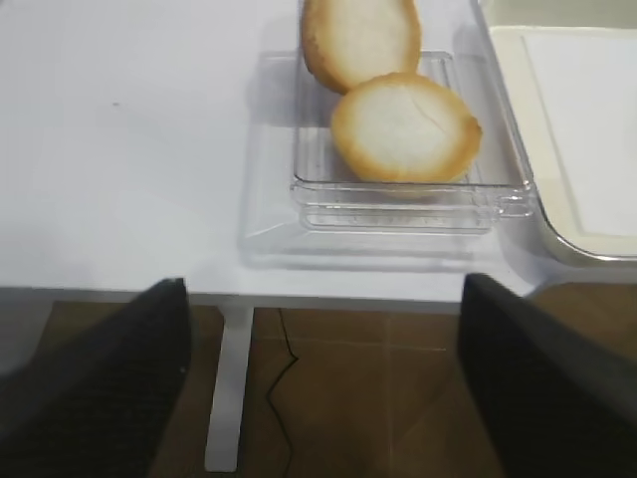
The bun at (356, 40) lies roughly 265 mm from the fingertips.
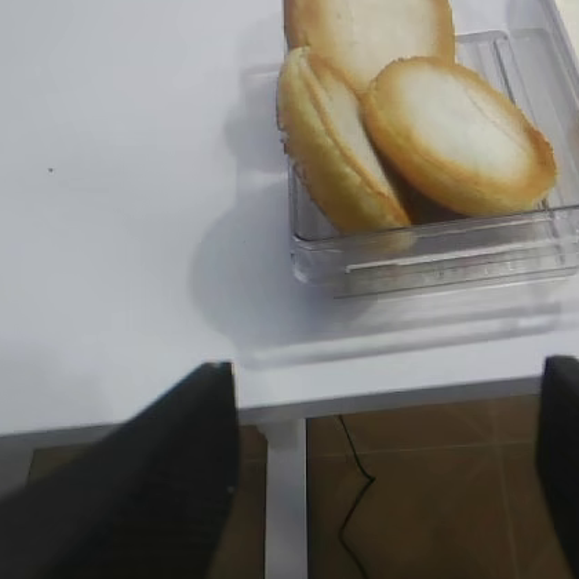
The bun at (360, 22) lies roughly 265 mm from the fingertips.
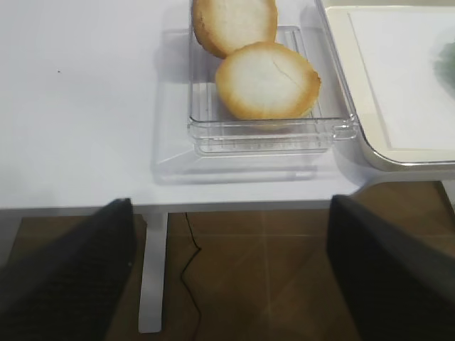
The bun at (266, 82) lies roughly 217 mm from the fingertips.
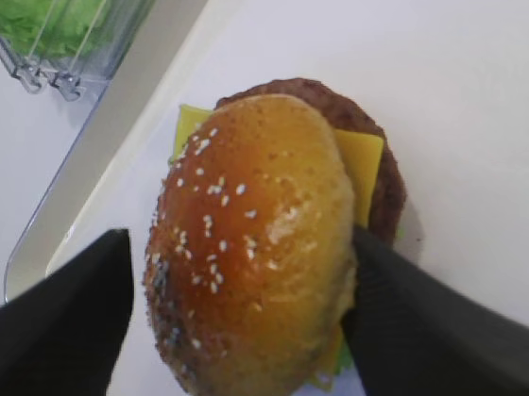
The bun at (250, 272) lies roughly 18 mm from the fingertips.
